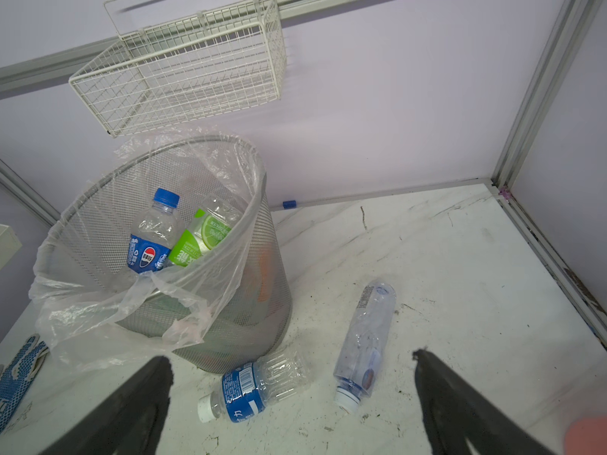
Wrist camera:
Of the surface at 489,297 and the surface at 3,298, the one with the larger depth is the surface at 3,298.
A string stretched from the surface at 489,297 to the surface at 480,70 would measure 37.6 cm.
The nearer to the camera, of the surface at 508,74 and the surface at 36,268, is the surface at 36,268.
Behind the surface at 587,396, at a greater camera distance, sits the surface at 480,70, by 12.3 cm.
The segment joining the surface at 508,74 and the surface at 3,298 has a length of 117.4 cm.
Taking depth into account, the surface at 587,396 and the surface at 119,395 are 52.0 cm apart.
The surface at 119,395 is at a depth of 7.2 cm.
